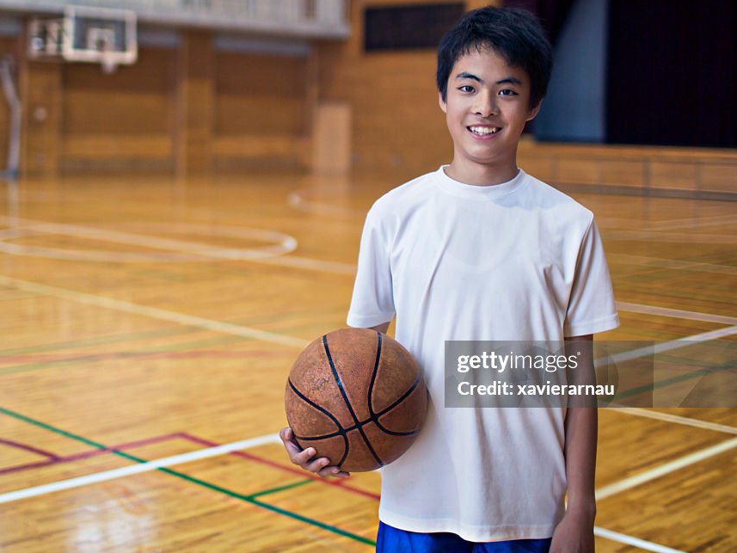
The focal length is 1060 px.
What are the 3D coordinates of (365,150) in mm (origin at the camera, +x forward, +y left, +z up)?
(29812, 73, 3544)

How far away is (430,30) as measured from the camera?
27357mm

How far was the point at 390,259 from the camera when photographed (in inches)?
81.8

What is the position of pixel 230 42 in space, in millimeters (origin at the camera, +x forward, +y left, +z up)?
(28152, 3696, 6243)

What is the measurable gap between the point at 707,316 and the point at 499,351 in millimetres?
6867

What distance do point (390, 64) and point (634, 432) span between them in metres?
24.1

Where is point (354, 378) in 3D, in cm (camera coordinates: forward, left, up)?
(206, 3, -20)

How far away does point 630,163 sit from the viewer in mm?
22474

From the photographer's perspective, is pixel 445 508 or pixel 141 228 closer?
pixel 445 508

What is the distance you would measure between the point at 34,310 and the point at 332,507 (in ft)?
16.1

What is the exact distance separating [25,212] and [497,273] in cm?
1500

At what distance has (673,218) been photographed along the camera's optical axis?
1615cm

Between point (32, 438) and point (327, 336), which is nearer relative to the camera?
point (327, 336)

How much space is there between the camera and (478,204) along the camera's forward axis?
79.5 inches

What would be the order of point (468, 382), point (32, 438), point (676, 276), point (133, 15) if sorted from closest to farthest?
point (468, 382) < point (32, 438) < point (676, 276) < point (133, 15)

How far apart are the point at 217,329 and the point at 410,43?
21.4m

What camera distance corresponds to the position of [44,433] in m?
4.96

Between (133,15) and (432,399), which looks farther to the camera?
(133,15)

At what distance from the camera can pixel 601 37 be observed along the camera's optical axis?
26601 mm

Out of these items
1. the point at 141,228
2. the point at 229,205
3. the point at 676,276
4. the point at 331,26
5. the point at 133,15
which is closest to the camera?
the point at 676,276

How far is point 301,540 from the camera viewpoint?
3719 mm

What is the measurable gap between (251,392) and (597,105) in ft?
73.9

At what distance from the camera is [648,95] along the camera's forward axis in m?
25.7
